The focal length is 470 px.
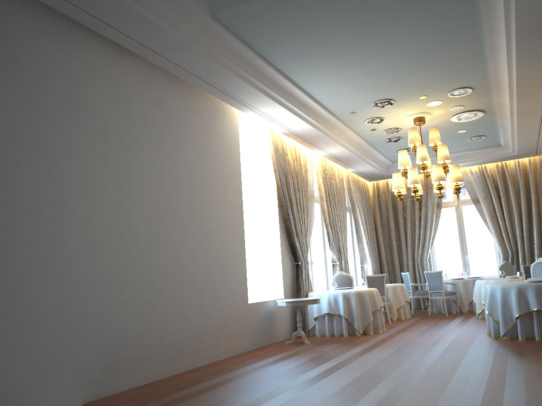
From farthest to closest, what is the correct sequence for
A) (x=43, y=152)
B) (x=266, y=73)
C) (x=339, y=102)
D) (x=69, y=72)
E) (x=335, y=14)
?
(x=339, y=102) > (x=266, y=73) > (x=335, y=14) > (x=69, y=72) > (x=43, y=152)

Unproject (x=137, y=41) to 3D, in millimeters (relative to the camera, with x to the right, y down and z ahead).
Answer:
(-1598, -1942, 5636)

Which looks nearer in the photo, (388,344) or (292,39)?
(292,39)

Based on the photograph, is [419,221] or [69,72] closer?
[69,72]

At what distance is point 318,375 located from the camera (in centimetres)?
547

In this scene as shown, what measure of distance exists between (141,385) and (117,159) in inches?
107

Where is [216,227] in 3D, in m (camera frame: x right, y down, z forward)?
(-0.86, 0.39, 7.39)

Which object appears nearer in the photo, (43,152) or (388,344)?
(43,152)

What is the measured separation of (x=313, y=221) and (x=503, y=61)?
500 cm

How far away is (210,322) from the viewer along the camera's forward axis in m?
6.94

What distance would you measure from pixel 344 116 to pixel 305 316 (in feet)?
13.5

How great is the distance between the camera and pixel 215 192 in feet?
24.6

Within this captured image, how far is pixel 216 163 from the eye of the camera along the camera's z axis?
7652 millimetres

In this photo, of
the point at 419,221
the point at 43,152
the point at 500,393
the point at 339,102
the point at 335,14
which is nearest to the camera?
the point at 500,393

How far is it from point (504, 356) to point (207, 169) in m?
4.87

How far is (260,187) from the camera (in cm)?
969

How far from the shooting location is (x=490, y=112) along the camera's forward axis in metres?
9.91

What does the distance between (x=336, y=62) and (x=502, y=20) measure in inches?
88.9

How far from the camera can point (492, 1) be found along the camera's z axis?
564 cm

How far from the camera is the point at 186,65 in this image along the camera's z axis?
632 centimetres

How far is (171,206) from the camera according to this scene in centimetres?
648

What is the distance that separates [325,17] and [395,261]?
1002 centimetres

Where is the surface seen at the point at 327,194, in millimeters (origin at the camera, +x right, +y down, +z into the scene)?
(1401, -217, 11664)
